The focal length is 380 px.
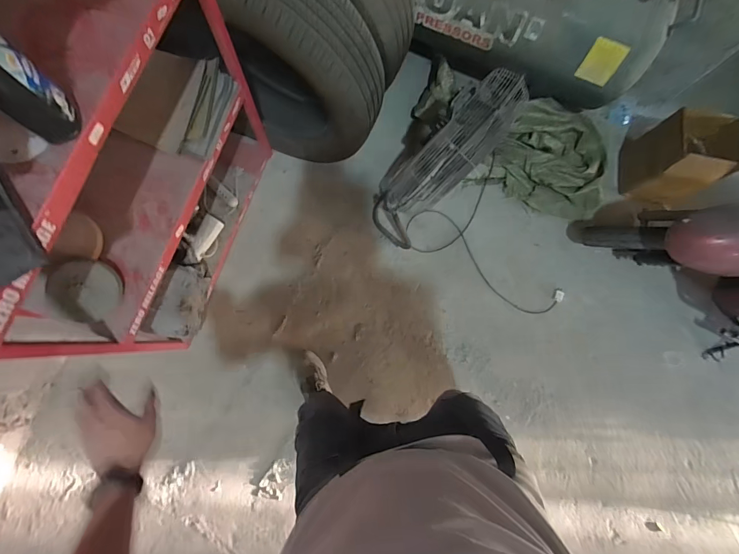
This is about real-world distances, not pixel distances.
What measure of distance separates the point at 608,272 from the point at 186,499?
1.643 m

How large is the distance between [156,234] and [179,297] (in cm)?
25.4

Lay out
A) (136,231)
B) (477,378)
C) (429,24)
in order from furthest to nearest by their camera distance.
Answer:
(477,378) > (429,24) > (136,231)

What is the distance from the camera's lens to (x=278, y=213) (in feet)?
4.566

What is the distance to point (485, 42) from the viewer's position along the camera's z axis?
1166 mm

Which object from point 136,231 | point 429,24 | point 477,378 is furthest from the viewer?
point 477,378

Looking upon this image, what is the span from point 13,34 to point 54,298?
0.500 metres

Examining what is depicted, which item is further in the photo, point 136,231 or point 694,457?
point 694,457

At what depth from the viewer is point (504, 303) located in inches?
55.17

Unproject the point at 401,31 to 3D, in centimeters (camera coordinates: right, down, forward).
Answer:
(9.0, -68.2, 106.5)

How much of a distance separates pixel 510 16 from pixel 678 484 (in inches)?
66.94

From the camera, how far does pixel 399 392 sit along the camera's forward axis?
1.333 meters

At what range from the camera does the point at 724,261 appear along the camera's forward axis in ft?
3.327

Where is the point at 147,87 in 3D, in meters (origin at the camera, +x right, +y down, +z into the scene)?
(-0.562, -0.482, 0.971)

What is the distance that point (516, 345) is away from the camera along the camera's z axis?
1380mm

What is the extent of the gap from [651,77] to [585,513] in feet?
5.068

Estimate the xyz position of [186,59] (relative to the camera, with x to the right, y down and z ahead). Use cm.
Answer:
(-49.1, -58.5, 103.1)

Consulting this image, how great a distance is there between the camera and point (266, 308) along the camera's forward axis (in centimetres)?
135.3

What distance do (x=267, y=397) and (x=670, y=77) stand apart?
68.54 inches

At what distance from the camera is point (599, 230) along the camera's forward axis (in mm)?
1254

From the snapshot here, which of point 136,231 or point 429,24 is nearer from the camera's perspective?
point 136,231

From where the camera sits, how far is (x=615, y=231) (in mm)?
1203
